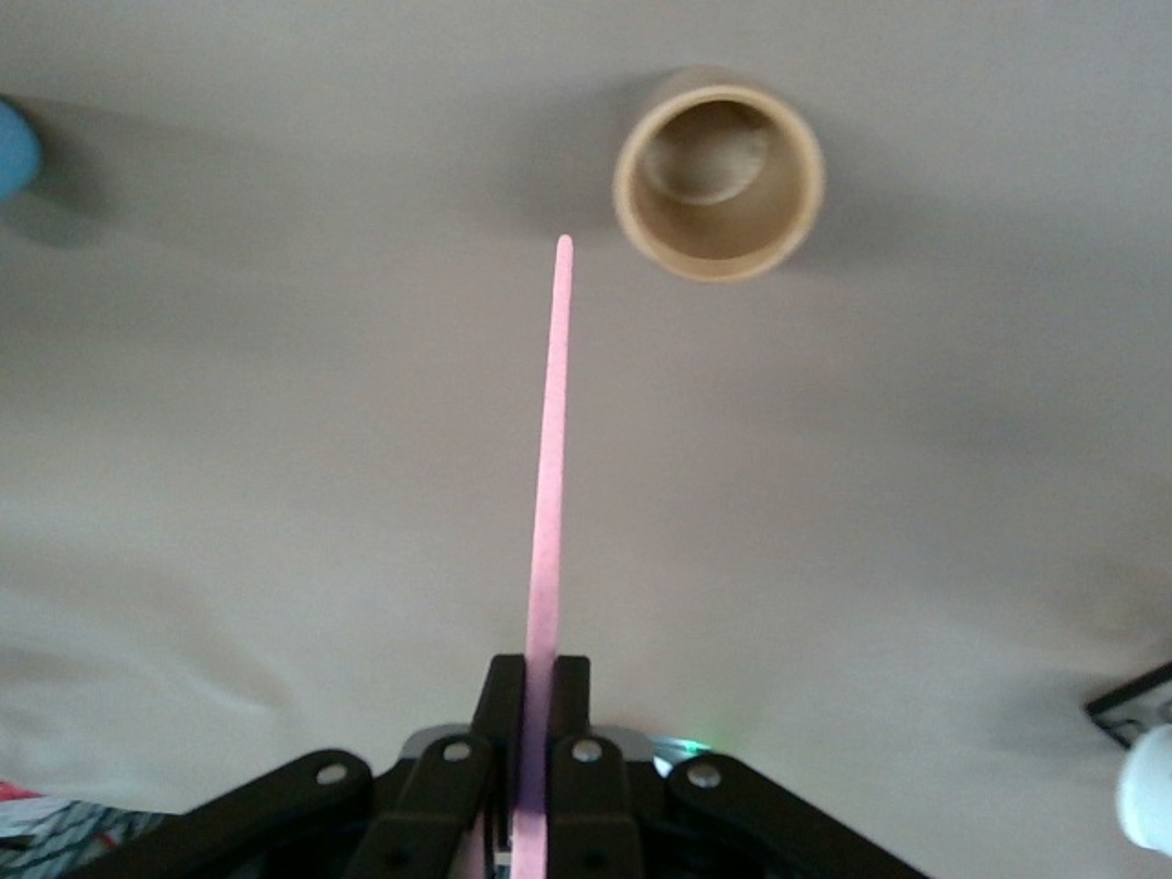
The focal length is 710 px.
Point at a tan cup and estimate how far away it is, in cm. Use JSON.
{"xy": [718, 174], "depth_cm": 39.8}
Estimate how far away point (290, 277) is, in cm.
46.4
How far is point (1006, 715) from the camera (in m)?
0.617
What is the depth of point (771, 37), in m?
0.369
